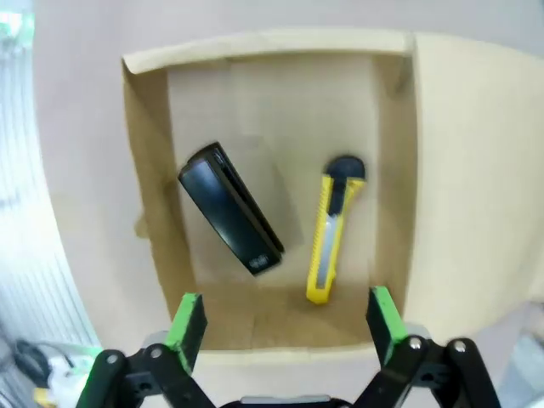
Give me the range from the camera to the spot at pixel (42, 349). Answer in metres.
I'd estimate 0.523 metres.
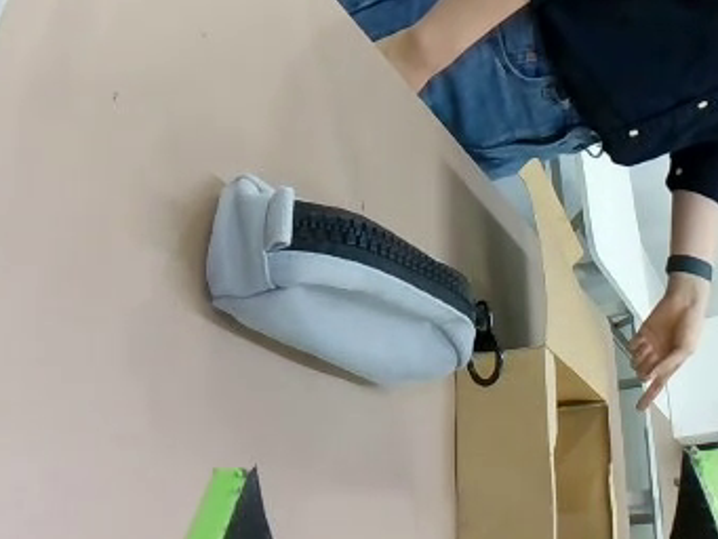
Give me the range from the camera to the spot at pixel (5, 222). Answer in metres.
I'd estimate 0.300 metres.
